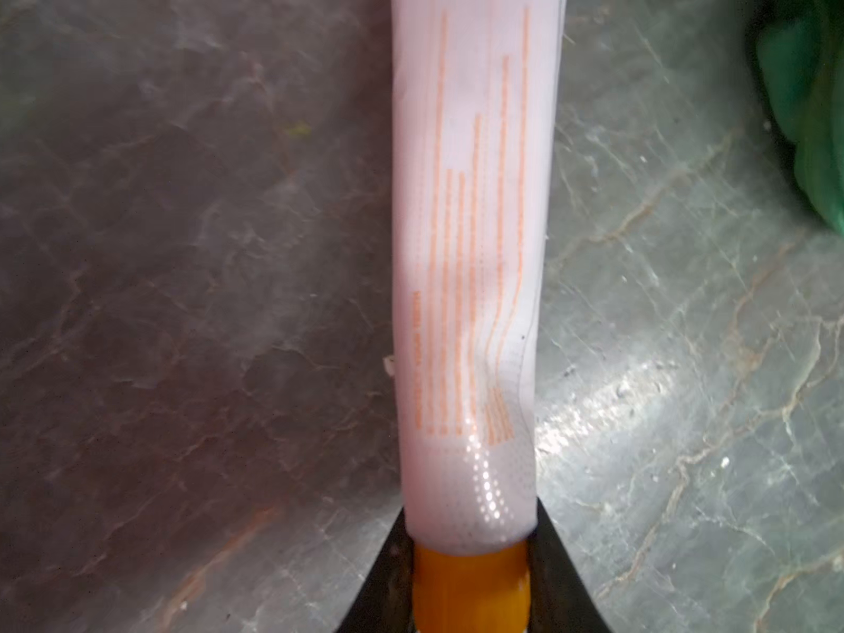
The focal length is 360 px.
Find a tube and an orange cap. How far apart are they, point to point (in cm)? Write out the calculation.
Tube: at (476, 51), depth ≈ 8.4 cm
Orange cap: at (469, 592), depth ≈ 6.5 cm
Difference across the image ≈ 10.6 cm
Depth difference = 8.4 - 6.5 = 1.9 cm
Distance = √(difference across the image² + depth difference²) = √(10.6² + 1.9²) = 10.8 cm
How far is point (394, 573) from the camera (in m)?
0.066
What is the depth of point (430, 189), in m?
0.083
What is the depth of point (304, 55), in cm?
12.2
